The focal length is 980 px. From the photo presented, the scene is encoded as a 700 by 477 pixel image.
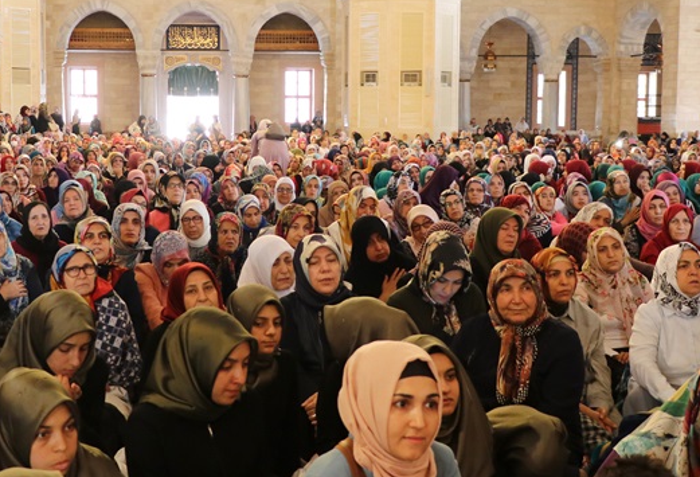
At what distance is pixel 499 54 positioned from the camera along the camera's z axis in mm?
25130

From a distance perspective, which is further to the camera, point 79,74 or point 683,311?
point 79,74

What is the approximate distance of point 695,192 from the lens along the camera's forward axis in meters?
8.08

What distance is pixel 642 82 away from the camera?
25.8 m

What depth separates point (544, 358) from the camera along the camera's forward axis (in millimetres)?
3338

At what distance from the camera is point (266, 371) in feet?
10.3

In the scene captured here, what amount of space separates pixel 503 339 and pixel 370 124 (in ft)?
51.6

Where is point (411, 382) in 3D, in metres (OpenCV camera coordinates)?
(0.13, 0.31, 2.16)

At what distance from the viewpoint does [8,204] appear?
6560mm

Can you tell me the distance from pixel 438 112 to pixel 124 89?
9.83m

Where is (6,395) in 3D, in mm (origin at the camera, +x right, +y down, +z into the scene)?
(-852, 389, 2419)

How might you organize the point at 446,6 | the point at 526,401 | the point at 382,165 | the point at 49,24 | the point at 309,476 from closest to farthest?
the point at 309,476 < the point at 526,401 < the point at 382,165 < the point at 446,6 < the point at 49,24

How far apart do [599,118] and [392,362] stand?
2195 centimetres

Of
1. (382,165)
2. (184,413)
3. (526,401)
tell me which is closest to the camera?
(184,413)

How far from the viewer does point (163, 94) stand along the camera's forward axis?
24265 mm

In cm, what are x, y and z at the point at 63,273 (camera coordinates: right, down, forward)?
(-120, 15, 408)

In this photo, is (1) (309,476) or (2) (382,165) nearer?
(1) (309,476)

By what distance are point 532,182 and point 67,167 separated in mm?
4549

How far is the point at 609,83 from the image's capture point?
74.6ft

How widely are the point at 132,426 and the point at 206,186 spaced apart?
5.27 m

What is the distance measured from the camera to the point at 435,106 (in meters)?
18.5

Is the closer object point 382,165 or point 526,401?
point 526,401

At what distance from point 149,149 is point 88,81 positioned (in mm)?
13448
